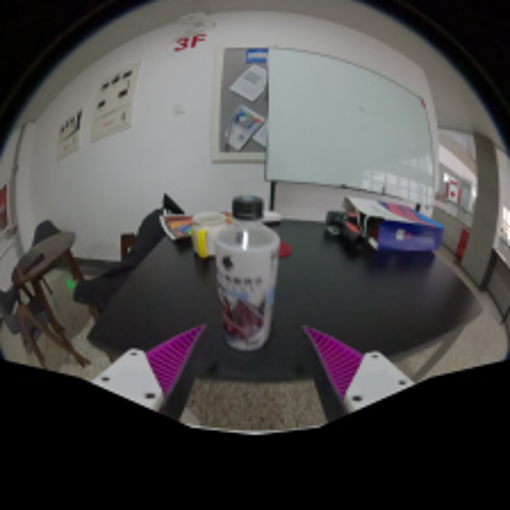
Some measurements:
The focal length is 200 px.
the whiteboard distance from viewpoint ... 32.3 inches
grip width for the bottle ... 2.3 inches
